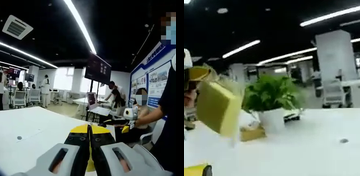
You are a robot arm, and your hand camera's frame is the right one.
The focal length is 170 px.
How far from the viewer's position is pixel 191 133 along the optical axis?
1263 mm

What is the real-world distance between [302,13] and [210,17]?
223.1 cm

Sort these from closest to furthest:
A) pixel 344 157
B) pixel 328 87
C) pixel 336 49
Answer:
pixel 344 157
pixel 328 87
pixel 336 49

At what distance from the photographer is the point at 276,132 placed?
0.93m

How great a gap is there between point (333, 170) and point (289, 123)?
651 millimetres

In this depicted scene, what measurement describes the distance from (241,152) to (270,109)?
29.5 centimetres

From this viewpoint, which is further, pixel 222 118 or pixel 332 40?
pixel 332 40

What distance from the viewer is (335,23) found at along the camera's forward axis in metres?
4.99

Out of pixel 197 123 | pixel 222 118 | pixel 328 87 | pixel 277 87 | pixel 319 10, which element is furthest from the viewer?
pixel 319 10

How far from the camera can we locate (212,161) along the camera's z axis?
0.66 m

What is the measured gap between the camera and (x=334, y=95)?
3378mm

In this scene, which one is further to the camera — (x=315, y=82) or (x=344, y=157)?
(x=315, y=82)

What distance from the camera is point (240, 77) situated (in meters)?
6.04

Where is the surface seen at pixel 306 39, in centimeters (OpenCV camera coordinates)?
(114.7, -171.6, 577.7)

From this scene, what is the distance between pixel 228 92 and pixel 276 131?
0.69 meters

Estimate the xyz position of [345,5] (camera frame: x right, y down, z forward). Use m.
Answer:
(1.622, -1.994, 3.458)

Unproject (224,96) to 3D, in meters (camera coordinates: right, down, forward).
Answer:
(-0.077, 0.012, 0.271)

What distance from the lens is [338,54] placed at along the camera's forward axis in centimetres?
543.5

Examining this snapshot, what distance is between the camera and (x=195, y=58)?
5.87m

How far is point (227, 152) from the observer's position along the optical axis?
73.9 centimetres

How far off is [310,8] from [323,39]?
214.7cm

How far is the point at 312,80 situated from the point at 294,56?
1.06 m

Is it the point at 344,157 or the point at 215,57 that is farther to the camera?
the point at 215,57
